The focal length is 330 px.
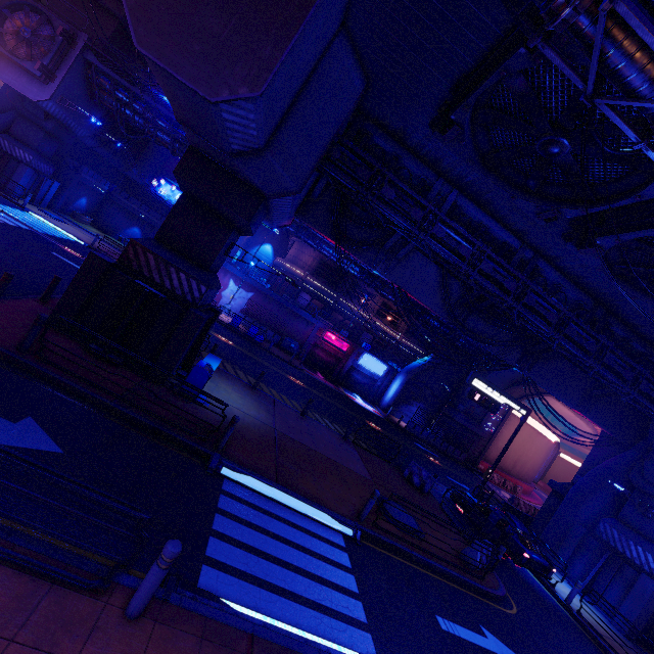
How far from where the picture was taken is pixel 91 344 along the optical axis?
10469 mm

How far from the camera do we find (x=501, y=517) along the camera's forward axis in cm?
1538

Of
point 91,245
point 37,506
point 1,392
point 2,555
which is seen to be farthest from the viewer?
point 91,245

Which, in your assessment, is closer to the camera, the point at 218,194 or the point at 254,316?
the point at 218,194

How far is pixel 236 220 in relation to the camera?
11664 millimetres

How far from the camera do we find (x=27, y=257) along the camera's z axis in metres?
15.7

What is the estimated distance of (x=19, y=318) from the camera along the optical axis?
971 cm

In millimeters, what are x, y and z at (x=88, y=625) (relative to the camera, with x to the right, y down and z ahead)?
(-2922, 3660, 4004)

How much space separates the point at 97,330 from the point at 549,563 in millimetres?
20088

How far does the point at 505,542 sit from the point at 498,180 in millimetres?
14961

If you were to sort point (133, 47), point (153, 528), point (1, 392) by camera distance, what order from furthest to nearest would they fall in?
point (133, 47)
point (1, 392)
point (153, 528)

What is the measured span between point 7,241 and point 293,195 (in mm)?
15119

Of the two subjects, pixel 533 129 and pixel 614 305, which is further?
pixel 614 305

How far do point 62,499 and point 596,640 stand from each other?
62.3 feet

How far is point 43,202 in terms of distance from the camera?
2942 cm

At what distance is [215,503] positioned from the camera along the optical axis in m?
7.58

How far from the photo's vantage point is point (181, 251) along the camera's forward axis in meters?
11.8

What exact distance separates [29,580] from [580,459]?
268 ft

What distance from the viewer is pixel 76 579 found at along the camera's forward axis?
169 inches

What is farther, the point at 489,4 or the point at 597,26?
the point at 489,4

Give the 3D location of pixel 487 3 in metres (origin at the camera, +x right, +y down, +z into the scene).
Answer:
(3.60, -7.24, 7.32)

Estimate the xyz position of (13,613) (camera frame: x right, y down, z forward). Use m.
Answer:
(-3.56, 3.26, 3.72)

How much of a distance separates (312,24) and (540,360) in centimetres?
1882
